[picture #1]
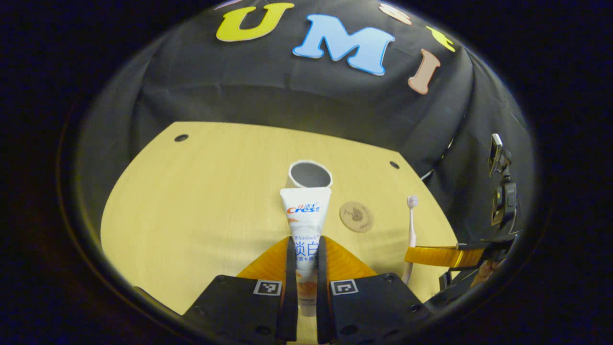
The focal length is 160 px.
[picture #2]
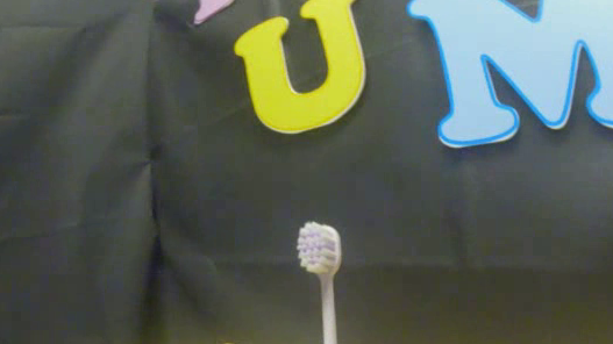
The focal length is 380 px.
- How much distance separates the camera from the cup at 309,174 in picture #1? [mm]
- About 350 millimetres.
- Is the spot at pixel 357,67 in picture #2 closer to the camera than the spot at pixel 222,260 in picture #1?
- No.
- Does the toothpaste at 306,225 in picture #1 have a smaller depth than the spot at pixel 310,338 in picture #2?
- Yes.
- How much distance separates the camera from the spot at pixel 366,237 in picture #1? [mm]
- About 319 millimetres.
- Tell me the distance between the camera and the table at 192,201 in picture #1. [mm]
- About 272 millimetres.
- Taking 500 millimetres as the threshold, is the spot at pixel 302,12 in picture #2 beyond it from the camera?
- Yes.
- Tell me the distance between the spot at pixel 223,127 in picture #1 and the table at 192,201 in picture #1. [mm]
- About 395 millimetres.
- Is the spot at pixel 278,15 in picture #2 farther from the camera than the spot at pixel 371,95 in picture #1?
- Yes.
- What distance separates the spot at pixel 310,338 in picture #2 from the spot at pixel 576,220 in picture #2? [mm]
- About 549 millimetres.
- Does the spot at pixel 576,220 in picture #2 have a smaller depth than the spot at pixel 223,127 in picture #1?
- Yes.
